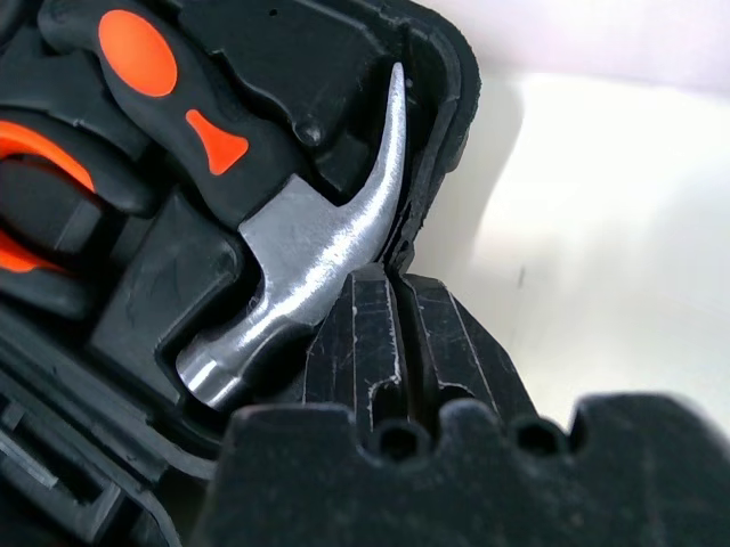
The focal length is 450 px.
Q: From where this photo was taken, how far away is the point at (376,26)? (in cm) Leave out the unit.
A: 13.2
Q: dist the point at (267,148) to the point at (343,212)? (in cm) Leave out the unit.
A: 2.7
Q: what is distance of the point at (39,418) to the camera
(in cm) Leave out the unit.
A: 12.9
